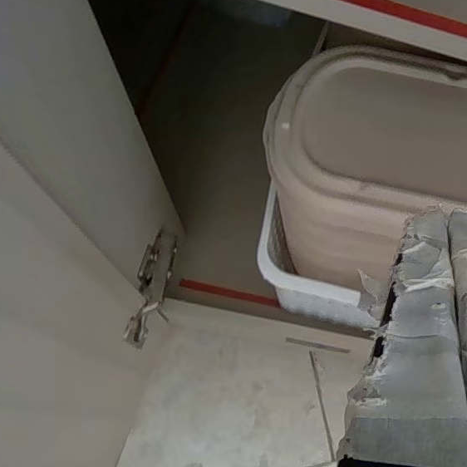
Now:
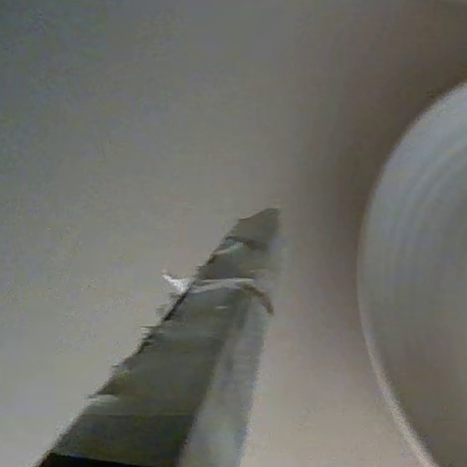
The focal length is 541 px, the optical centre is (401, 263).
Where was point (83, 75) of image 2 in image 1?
out of view
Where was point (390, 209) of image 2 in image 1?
out of view
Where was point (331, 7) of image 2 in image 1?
out of view
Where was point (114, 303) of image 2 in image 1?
out of view
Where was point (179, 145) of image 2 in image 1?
out of view
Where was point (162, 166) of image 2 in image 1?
out of view
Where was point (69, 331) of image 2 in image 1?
out of view
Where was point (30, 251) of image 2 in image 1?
out of view
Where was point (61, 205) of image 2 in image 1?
out of view
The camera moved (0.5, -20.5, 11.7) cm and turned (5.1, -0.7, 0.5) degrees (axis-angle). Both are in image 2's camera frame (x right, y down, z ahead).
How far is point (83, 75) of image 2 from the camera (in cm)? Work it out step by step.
Match in image 1: out of view, so can't triangulate
Estimated depth: about 19.7 cm
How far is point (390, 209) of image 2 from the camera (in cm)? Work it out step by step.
Match in image 1: out of view, so can't triangulate
Estimated depth: about 19.3 cm
